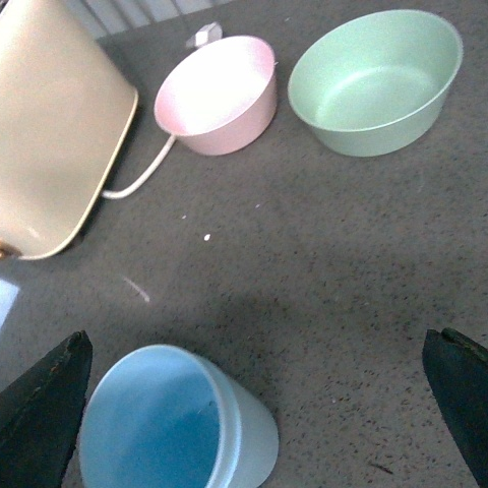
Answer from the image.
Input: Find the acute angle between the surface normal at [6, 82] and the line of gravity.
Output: Approx. 85 deg.
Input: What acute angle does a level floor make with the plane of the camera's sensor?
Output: Approx. 35 deg.
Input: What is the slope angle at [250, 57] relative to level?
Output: Approx. 61 deg.
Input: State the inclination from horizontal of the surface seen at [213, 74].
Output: Approx. 58 deg.
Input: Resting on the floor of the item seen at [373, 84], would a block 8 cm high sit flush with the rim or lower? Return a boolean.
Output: False
